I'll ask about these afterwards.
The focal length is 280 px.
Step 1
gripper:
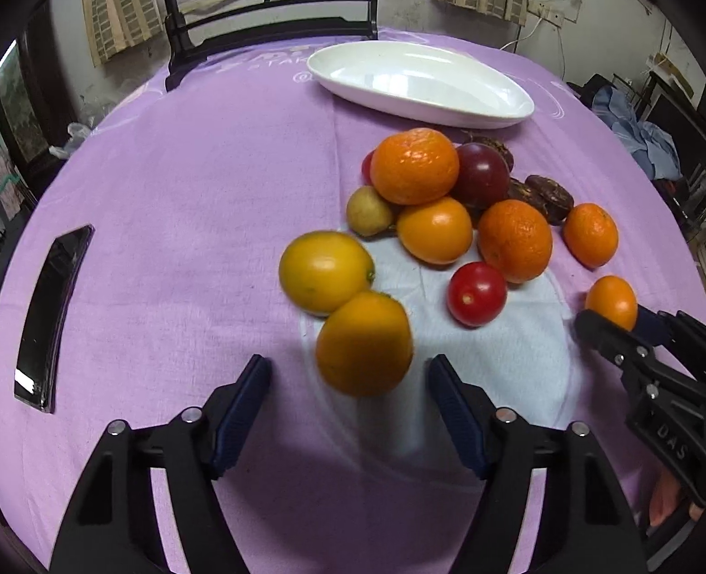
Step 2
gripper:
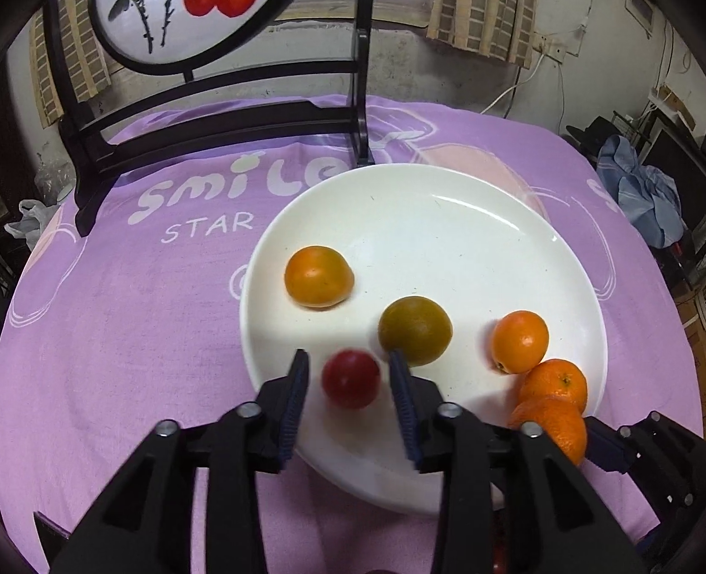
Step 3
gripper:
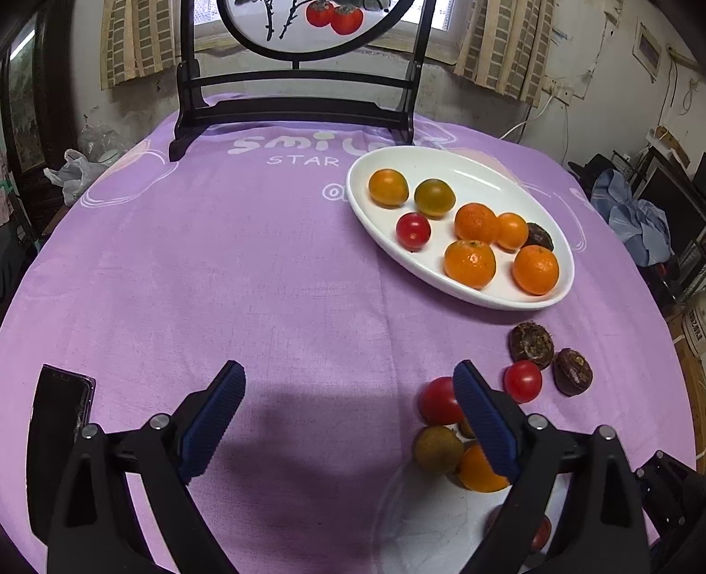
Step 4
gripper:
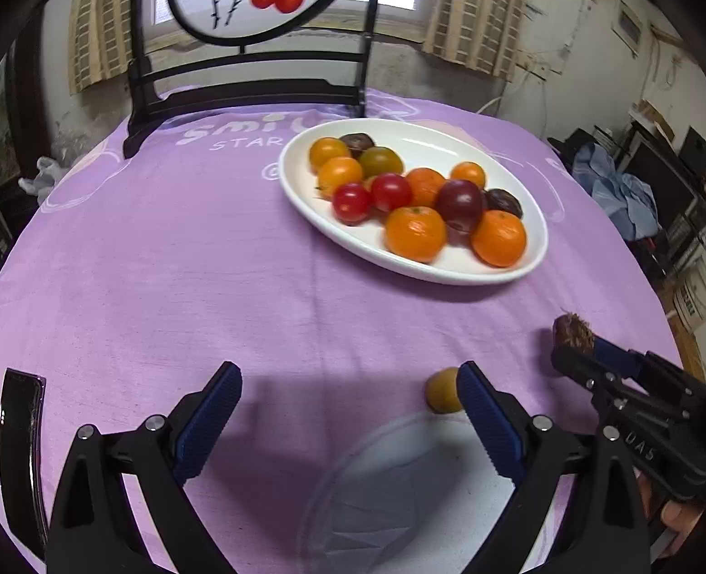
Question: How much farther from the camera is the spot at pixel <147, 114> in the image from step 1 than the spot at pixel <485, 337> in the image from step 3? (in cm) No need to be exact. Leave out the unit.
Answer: 5

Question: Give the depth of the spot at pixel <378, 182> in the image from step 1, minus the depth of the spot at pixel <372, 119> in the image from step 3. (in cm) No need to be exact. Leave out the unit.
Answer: -24

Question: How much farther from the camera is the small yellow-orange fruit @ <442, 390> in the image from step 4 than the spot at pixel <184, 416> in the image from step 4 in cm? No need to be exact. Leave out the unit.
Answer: 6

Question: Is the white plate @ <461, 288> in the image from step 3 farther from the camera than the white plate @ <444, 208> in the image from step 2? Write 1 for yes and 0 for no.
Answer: 0

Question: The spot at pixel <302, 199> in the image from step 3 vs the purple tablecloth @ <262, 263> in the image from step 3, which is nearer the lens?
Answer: purple tablecloth @ <262, 263> in the image from step 3

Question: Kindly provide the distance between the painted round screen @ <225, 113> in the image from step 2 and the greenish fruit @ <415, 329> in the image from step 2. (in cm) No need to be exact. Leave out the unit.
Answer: 28

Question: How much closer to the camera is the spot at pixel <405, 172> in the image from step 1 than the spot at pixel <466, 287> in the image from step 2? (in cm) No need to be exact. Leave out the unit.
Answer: 8

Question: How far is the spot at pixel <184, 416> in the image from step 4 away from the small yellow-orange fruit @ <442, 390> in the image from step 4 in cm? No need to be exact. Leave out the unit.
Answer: 12

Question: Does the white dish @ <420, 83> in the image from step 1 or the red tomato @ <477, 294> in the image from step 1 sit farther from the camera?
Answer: white dish

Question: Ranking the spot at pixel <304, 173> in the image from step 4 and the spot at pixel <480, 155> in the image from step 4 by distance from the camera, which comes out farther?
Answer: spot at pixel <480, 155> in the image from step 4

